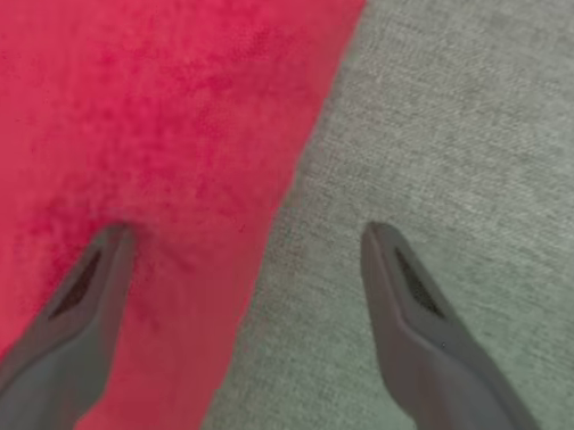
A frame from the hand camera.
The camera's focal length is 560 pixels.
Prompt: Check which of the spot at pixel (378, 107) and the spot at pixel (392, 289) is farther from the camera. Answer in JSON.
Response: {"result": "spot at pixel (378, 107)"}

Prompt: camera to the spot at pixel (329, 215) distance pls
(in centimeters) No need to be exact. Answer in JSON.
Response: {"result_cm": 14}

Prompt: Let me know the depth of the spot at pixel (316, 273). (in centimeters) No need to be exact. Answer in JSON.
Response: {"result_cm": 14}

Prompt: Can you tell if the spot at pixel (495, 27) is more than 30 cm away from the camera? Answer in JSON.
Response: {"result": false}

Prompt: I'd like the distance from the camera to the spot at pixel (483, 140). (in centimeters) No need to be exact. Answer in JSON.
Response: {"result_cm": 14}

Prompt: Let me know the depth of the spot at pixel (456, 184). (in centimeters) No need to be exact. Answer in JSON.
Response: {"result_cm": 14}

